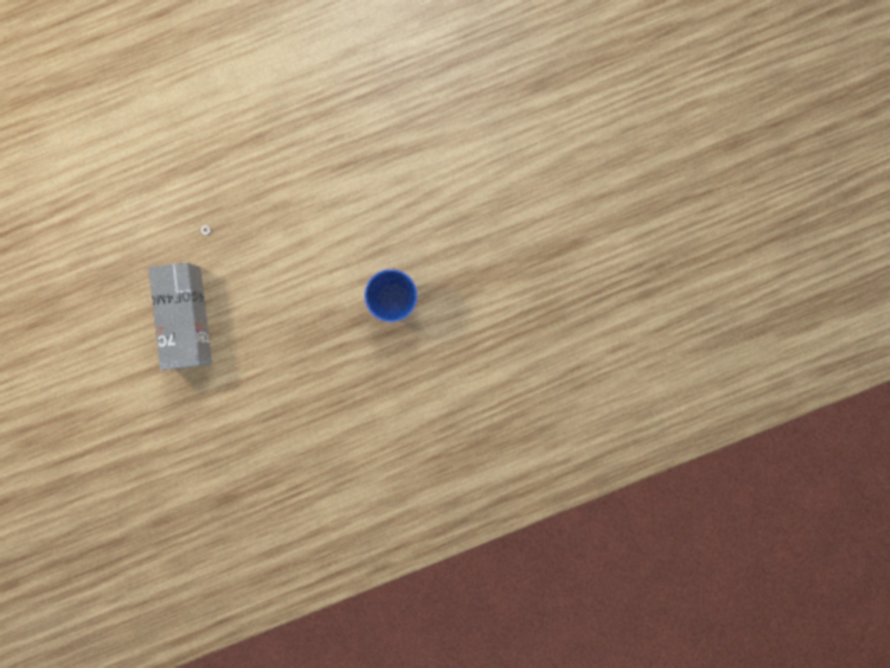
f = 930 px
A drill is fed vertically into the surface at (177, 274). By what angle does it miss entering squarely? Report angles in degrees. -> approximately 0°
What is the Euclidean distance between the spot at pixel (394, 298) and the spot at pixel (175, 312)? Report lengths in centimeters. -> approximately 26 cm
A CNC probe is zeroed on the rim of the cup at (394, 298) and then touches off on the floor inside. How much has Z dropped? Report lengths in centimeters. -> approximately 5 cm
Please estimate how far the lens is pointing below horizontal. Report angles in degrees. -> approximately 89°
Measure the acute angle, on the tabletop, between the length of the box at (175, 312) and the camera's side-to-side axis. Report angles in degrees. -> approximately 83°
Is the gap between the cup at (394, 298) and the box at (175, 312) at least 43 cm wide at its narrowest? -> no
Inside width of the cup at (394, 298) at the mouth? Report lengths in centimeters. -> approximately 6 cm
